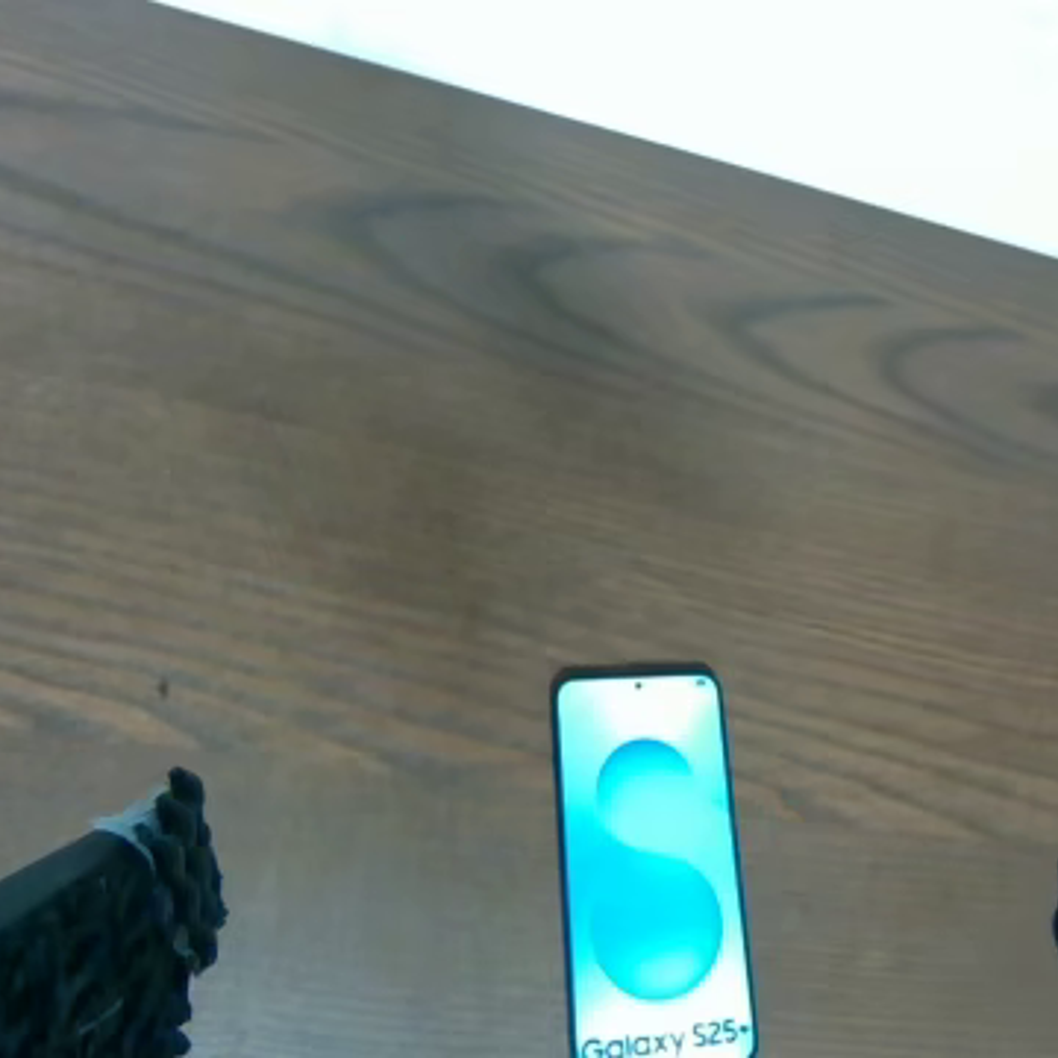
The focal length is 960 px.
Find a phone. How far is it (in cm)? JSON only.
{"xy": [656, 953], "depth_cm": 38.0}
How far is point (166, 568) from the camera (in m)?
0.38
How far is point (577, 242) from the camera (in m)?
0.49
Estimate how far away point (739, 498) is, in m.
0.47
